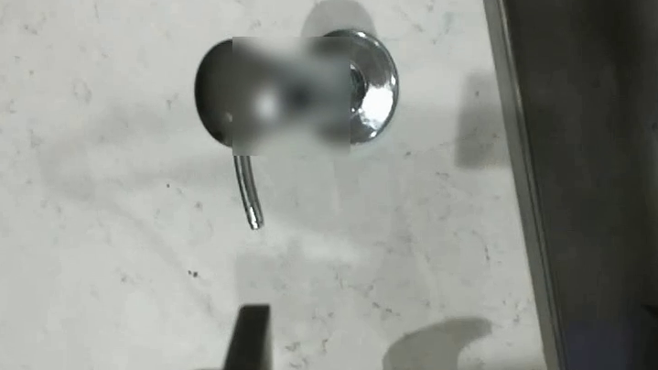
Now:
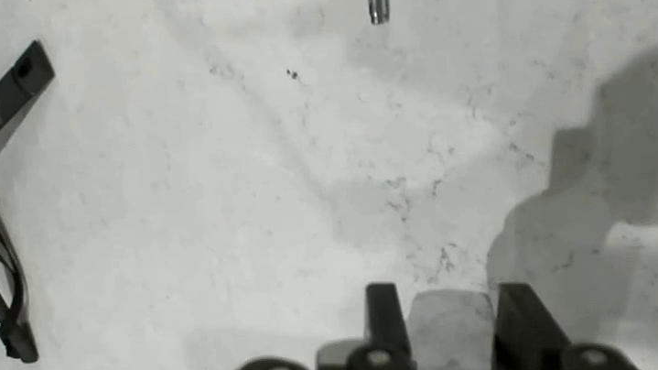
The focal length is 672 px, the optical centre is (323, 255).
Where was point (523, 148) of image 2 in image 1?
[383, 305]
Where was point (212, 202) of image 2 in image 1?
out of view
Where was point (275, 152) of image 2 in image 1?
[188, 338]
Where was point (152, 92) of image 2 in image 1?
[69, 305]
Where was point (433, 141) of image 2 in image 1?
[315, 310]
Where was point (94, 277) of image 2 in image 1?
out of view
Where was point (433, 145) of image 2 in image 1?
[316, 312]
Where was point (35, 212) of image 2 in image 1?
out of view
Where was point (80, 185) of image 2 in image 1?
out of view
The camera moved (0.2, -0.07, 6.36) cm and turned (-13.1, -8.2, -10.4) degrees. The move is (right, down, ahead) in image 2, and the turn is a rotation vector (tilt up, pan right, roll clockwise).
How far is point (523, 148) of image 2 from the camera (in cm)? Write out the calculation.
Match in image 1: (383, 305)
Lens distortion: small
Corrected for the turn = (383, 305) rotated by (13.1, 8.2, 10.4) degrees = (486, 170)
Shift in x = 486 - 523 = -37 px
Pixels from centre = 486 - 323 = 163 px
Depth = (focal length * move right - pixels from centre * move ahead) / shift = (672 * 0.2 - 163 * 6.36) / (-37) = (134.4 - 1036.68) / (-37) = -902.28 / (-37) = 24.4 cm
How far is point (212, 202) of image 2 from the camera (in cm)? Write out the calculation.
Match in image 1: out of view, so can't triangulate
Depth by eye ~ 37.2 cm
